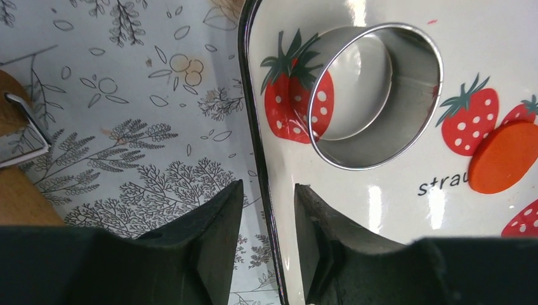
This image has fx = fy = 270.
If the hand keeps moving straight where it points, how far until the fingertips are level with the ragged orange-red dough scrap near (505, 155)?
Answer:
0.054 m
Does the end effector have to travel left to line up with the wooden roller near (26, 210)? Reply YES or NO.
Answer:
YES
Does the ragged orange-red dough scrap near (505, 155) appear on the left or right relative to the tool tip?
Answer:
Right
